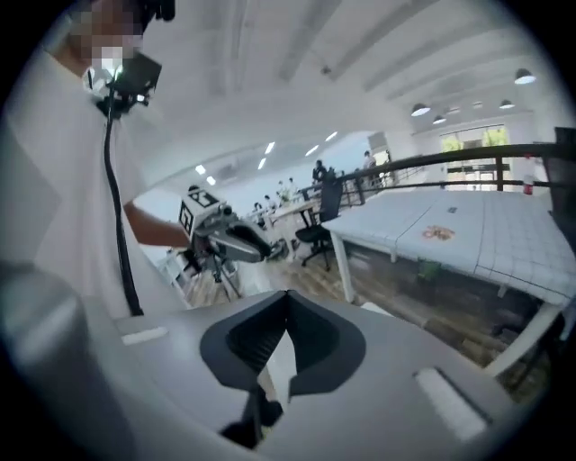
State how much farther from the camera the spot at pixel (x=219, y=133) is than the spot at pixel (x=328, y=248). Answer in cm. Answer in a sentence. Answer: I'd say 31 cm.
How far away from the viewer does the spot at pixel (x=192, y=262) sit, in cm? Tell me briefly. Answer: Roughly 309 cm.
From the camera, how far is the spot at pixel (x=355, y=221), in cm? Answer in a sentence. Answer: It's roughly 82 cm from the lens.
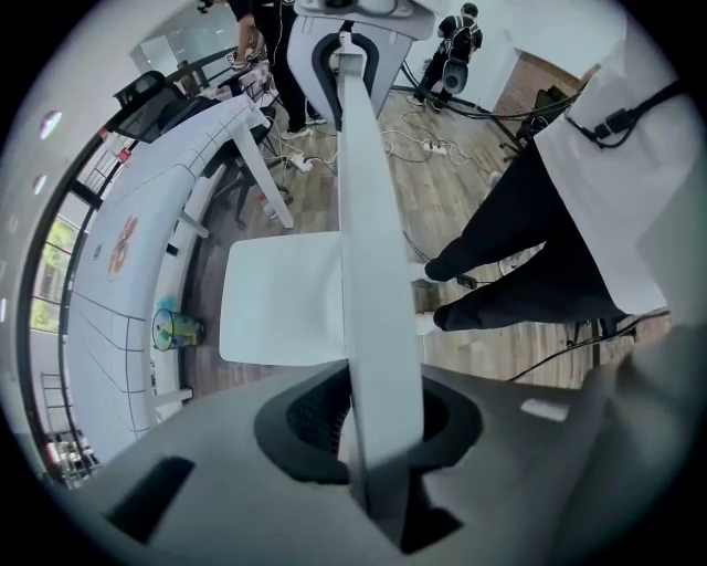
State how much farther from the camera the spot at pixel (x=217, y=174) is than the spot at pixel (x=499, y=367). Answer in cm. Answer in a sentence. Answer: I'd say 26 cm.
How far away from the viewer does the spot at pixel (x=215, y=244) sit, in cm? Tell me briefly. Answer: Roughly 99 cm.
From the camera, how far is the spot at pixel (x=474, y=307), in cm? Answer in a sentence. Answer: It's roughly 50 cm from the lens.
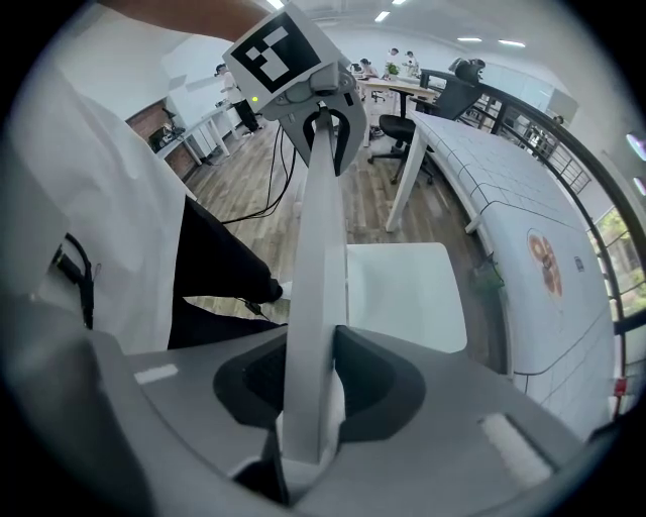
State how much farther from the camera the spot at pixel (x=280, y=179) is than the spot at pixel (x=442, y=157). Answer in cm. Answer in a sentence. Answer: I'd say 122 cm.
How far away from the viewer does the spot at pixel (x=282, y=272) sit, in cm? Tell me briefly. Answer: Roughly 102 cm.
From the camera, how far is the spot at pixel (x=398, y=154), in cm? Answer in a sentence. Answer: It's roughly 140 cm from the lens.
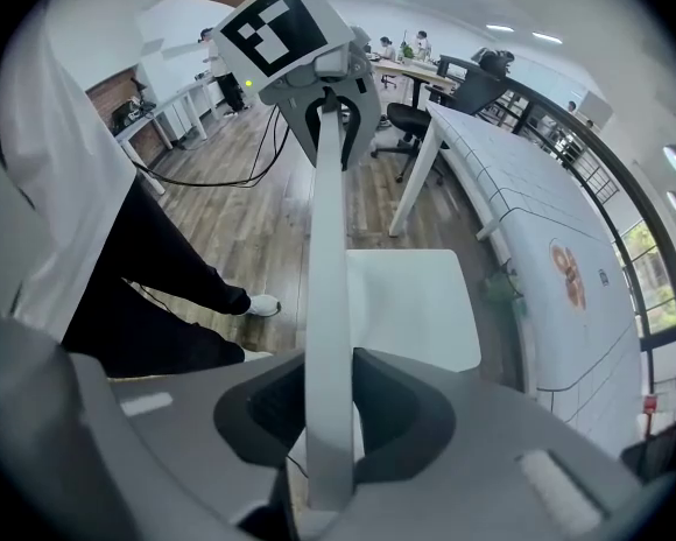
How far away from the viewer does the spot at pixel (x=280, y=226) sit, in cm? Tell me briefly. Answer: Roughly 114 cm.
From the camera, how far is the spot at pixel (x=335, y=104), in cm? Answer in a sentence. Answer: It's roughly 15 cm from the lens.
